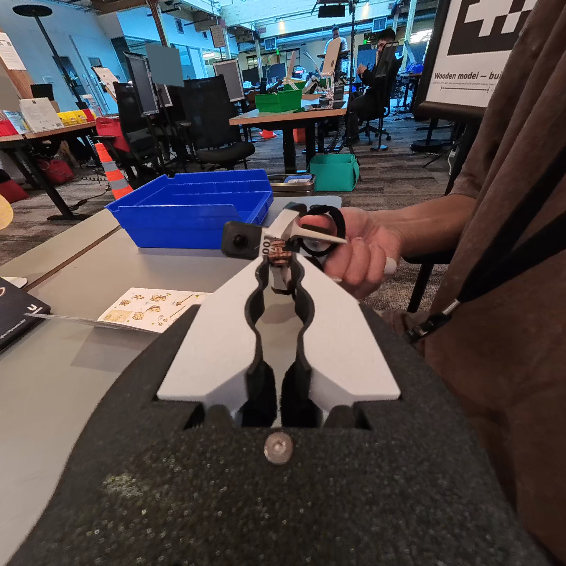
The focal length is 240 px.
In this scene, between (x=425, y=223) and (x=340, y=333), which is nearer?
(x=340, y=333)

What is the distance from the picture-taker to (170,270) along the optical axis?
18.18 inches

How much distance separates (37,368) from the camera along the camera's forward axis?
31.5 centimetres

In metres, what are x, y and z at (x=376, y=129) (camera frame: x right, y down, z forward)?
(1.471, -2.411, 3.732)

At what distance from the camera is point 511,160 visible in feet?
0.705

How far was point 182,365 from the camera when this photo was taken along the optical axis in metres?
0.071

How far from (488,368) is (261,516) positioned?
0.247m

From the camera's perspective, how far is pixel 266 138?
478.7 cm

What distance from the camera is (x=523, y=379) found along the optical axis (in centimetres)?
17.3

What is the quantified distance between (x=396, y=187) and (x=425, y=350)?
2.469 meters

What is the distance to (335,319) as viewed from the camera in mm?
89

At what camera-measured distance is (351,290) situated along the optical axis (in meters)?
0.244

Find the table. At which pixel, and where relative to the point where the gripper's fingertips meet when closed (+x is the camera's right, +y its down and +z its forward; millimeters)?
(91, 275), offset (-384, 0, 325)

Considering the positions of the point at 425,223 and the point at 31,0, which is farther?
the point at 31,0

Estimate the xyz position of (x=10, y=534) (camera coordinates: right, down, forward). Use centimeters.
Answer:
(-21.9, 20.3, 19.1)

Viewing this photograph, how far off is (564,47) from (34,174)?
3360 millimetres

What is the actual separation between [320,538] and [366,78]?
437.5 cm

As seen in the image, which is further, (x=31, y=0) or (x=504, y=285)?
(x=31, y=0)
